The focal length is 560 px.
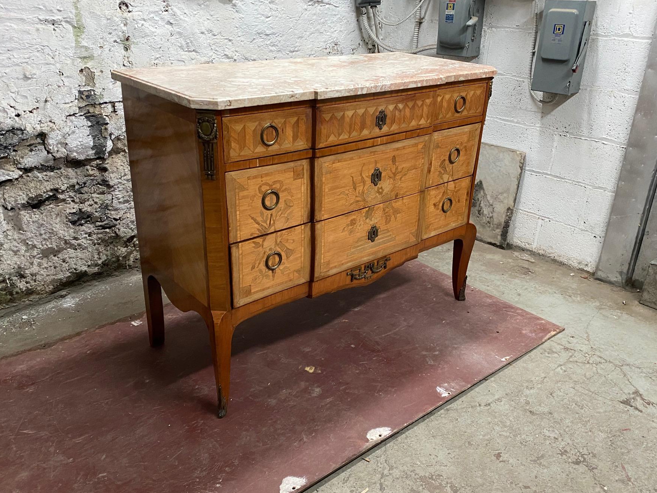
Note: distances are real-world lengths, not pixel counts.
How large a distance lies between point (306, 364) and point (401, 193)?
0.72 metres

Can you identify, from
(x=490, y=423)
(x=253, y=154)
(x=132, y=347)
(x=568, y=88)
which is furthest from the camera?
(x=568, y=88)

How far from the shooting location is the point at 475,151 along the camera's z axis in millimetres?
2256

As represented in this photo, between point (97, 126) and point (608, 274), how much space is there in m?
2.49

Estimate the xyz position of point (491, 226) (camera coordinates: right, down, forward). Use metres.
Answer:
(0.93, -0.12, 3.15)

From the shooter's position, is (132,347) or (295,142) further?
(132,347)

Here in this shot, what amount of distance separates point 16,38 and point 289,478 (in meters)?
1.85

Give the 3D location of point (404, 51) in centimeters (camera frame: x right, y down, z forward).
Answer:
(46, -118, 334)

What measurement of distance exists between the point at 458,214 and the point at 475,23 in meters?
1.19

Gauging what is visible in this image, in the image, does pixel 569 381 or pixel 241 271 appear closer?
pixel 241 271

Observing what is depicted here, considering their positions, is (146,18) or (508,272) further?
(508,272)

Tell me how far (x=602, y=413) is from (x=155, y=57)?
2290 mm

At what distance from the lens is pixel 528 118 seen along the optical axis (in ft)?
9.51

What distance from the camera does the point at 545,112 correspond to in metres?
2.82

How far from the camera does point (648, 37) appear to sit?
239 centimetres

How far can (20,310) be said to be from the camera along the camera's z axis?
2382mm

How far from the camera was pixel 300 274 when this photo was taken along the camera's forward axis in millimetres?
1813

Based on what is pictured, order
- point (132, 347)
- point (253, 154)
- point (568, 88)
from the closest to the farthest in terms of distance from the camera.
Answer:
1. point (253, 154)
2. point (132, 347)
3. point (568, 88)

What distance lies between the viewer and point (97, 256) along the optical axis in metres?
2.58

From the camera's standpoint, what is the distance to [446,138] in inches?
82.3

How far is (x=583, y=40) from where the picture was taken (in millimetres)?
2512

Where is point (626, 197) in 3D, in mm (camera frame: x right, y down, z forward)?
(1401, -232, 2592)

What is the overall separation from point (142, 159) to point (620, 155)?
83.8 inches
